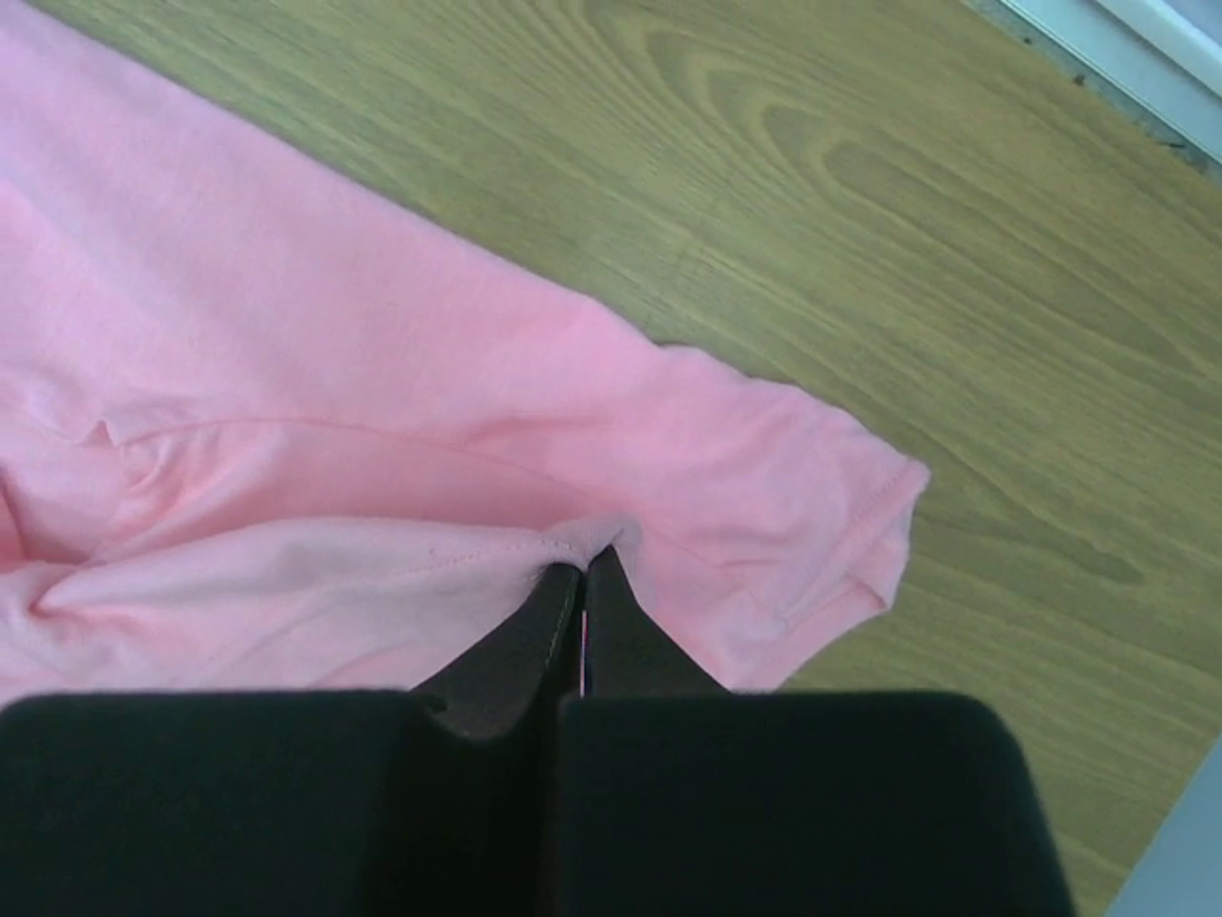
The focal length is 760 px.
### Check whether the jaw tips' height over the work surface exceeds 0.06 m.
yes

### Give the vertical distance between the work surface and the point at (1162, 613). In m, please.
about 0.000 m

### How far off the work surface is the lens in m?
about 0.240 m

